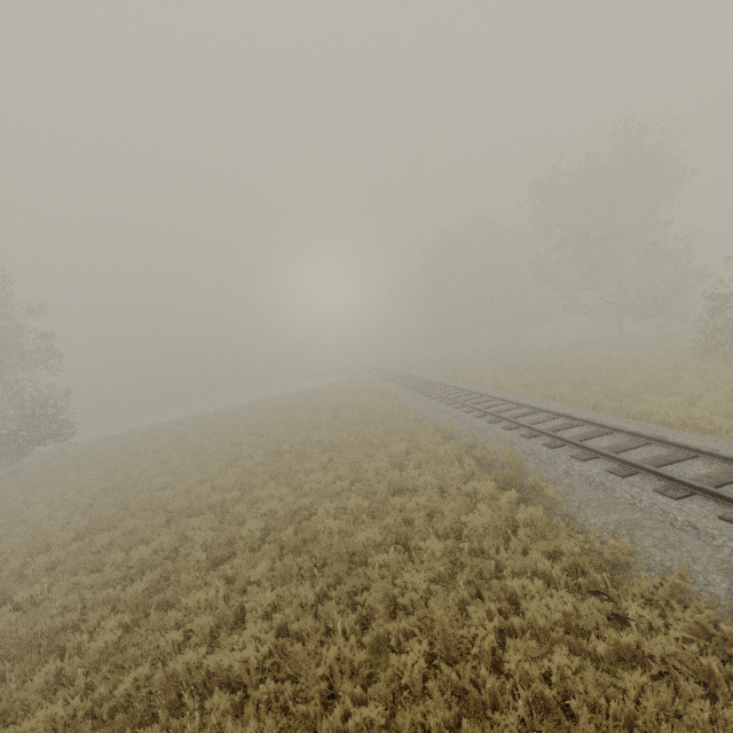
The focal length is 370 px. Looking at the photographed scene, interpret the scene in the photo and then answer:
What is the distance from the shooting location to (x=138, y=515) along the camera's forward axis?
12578mm

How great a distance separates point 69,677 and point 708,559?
418 inches

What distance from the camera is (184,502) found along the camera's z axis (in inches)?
500

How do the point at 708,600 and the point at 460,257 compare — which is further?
the point at 460,257

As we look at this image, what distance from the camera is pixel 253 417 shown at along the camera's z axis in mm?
30297

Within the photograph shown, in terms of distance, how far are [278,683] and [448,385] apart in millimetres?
20459

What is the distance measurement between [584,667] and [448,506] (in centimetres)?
411

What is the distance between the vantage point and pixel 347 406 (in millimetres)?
28000

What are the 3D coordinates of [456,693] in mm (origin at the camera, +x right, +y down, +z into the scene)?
(1189, 4325, 4848)

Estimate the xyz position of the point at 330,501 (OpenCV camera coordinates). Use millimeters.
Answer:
(-1134, 4231, 11523)

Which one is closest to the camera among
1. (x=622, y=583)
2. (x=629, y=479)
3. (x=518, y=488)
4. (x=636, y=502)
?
(x=622, y=583)

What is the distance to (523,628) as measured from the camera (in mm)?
5441

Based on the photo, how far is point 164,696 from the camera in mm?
5457

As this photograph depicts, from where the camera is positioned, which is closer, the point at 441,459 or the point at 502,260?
the point at 441,459

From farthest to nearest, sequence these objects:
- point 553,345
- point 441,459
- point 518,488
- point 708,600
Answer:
point 553,345 → point 441,459 → point 518,488 → point 708,600

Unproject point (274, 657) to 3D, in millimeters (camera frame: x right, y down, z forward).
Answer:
(-1494, 4722, 5938)

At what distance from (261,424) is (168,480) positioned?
27.2ft

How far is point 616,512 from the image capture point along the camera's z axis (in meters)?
7.23

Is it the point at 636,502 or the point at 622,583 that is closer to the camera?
the point at 622,583

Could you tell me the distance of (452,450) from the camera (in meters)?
12.5
